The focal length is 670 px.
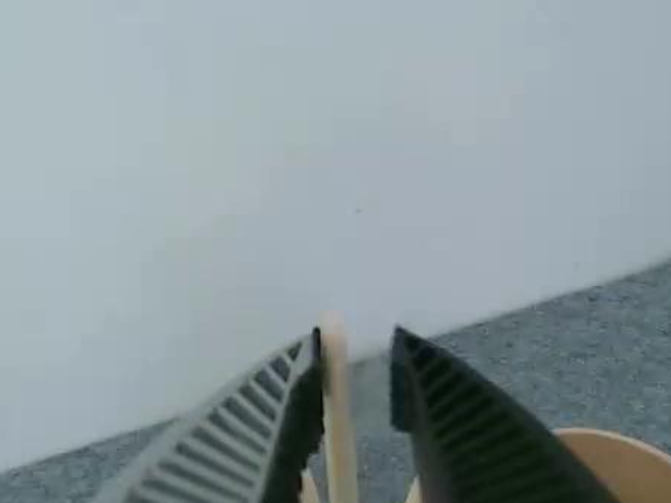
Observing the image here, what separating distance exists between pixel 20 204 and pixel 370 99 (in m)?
0.206

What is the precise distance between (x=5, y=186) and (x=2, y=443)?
16.5 centimetres

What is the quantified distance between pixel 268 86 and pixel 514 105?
0.189m

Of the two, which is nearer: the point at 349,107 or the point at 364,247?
the point at 349,107

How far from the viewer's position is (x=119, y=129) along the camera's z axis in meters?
0.362

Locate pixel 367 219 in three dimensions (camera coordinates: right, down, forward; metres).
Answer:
(0.022, -0.022, 0.465)

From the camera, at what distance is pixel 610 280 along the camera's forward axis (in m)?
0.630

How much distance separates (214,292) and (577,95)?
30.4 cm

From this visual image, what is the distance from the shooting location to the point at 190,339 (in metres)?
0.444

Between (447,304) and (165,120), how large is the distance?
0.898ft

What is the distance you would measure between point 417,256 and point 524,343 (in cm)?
12.6

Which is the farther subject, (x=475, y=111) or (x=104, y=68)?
(x=475, y=111)

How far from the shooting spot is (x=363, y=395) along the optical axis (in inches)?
19.49

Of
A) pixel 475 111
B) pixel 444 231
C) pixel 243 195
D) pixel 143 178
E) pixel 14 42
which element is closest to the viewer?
pixel 14 42

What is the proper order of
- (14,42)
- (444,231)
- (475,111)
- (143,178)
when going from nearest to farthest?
(14,42) < (143,178) < (475,111) < (444,231)

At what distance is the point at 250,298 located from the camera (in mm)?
451

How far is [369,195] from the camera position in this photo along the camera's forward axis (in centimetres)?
45.6

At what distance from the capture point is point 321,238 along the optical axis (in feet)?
1.490

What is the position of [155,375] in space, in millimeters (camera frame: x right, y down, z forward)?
(-115, 79, 445)

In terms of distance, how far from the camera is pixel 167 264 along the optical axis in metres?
0.412

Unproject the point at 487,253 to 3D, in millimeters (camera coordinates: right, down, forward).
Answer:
(122, 2, 536)

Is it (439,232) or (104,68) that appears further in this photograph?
(439,232)

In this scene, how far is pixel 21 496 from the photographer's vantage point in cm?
42.2
